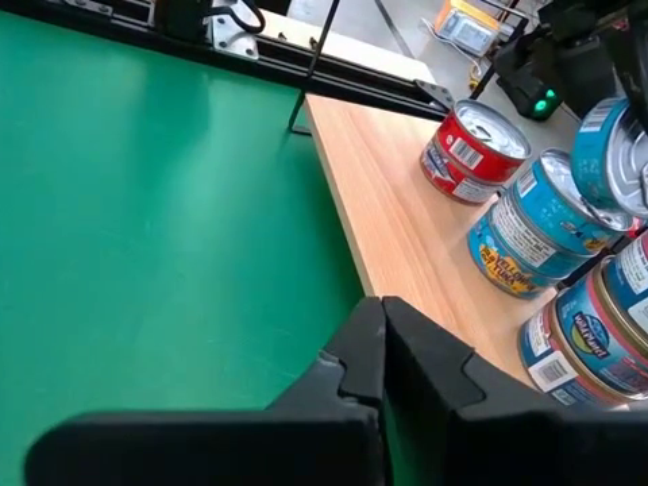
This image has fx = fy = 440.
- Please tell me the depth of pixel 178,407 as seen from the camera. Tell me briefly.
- Relative to the camera, pixel 178,407 sits at a depth of 25.6 centimetres.
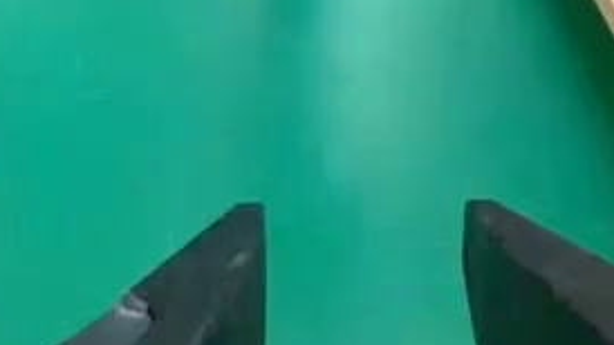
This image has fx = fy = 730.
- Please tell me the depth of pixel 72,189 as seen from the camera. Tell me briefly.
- Relative to the camera, pixel 72,189 sits at a depth of 33.1 centimetres.
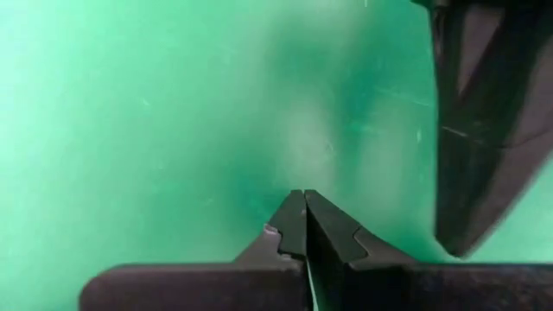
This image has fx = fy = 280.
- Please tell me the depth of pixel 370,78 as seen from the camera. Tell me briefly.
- Relative to the camera, pixel 370,78 sits at a depth of 13.3 centimetres.
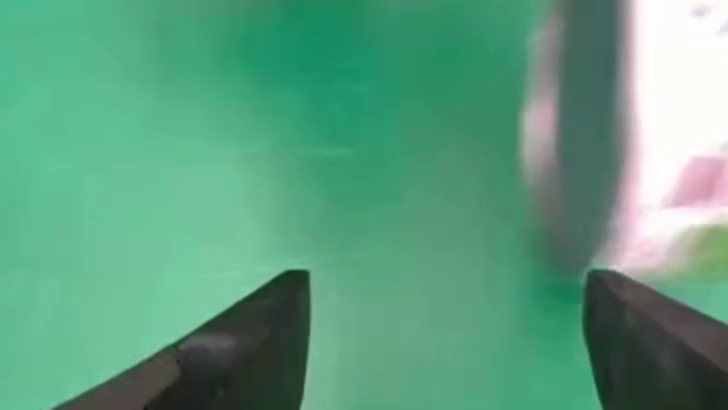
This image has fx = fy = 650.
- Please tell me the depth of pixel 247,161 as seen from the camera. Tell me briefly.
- Relative to the camera, pixel 247,161 sits at a depth of 18.3 centimetres.
